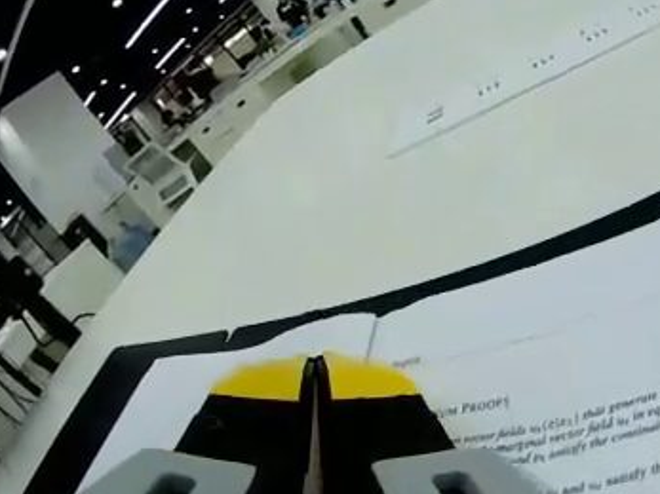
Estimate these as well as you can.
the spot at 103,143 camera distance (cm): 396.7
depth of the spot at 497,322 (cm): 10.9
camera depth of the spot at 436,335 (cm): 12.1
lens-to-spot at 634,52 distance (cm): 15.1
range offset the spot at 487,151 behind the spot at 556,179 (cm): 4.8
the spot at 598,270 camera distance (cm): 9.5
